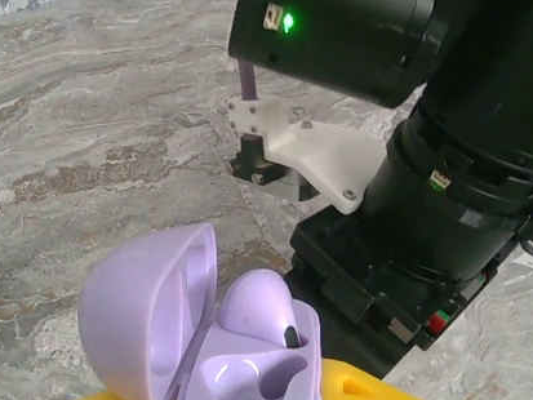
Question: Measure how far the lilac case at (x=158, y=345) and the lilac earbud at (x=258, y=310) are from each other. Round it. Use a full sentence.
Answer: Taking depth into account, the lilac case at (x=158, y=345) and the lilac earbud at (x=258, y=310) are 2 centimetres apart.

